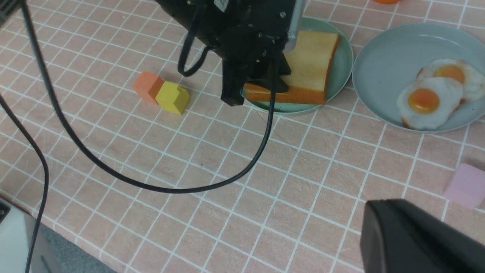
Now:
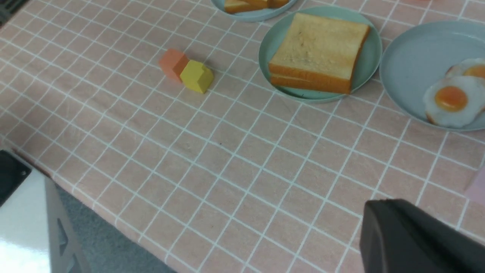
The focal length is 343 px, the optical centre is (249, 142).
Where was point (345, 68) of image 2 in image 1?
[318, 80]
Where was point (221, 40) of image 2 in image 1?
[194, 59]
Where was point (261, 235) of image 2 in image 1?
[249, 255]
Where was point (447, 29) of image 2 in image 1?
[414, 32]
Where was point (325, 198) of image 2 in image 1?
[309, 212]
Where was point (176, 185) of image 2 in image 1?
[159, 211]
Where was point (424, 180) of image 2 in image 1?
[404, 185]
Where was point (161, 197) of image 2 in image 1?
[144, 225]
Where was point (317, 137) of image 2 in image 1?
[297, 150]
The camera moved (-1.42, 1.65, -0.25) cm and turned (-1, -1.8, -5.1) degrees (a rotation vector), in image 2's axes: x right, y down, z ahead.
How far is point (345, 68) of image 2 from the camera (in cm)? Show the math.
In image 1: (318, 80)
Lens distortion: small
Corrected for the turn = (318, 80) rotated by (1, 1.8, 5.1) degrees = (335, 80)
Disparity in y = 80 - 68 = 12 px
Pixels from centre = 80 - 142 = -62 px
Depth = (focal length × move down - pixels from centre × move ahead) / disparity = (343 × 1.65 - (-62) × (-0.25)) / 12 = (565.95 - 15.5) / 12 = 550.45 / 12 = 45.9 cm
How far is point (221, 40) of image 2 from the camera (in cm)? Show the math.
In image 1: (194, 59)
Lens distortion: small
Corrected for the turn = (194, 59) rotated by (1, 1.8, 5.1) degrees = (213, 49)
Disparity in y = 49 - 40 = 9 px, too small to triangulate
Estimated depth ≈ 61.0 cm
